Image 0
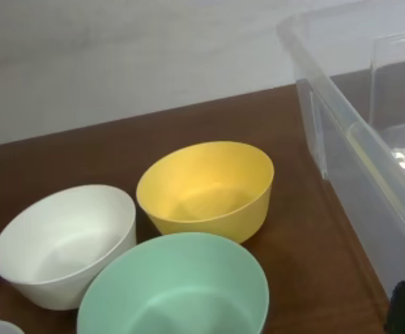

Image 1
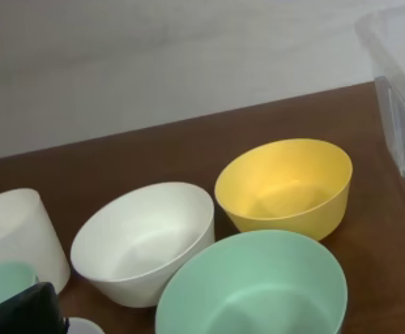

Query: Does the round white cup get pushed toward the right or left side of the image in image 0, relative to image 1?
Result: left
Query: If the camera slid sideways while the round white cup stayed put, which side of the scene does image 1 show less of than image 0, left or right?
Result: right
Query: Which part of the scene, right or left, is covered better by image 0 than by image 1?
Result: right
